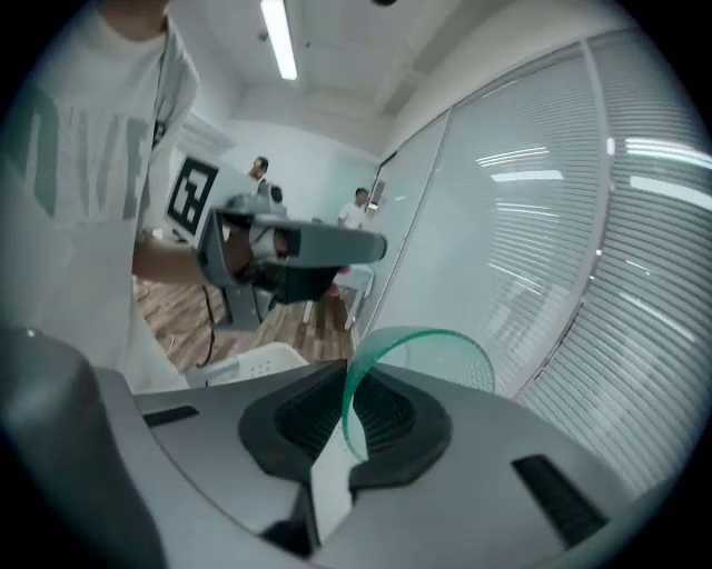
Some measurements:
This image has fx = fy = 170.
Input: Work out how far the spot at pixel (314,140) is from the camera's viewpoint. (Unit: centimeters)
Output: roughly 253.8cm
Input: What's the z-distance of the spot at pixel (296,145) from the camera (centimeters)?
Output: roughly 251.5cm
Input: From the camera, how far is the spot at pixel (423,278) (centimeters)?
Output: roughly 100.1cm
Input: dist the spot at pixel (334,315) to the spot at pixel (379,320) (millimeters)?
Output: roughly 1079mm
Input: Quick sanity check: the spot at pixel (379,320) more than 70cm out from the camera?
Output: yes
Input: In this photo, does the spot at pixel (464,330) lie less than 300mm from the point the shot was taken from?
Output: no
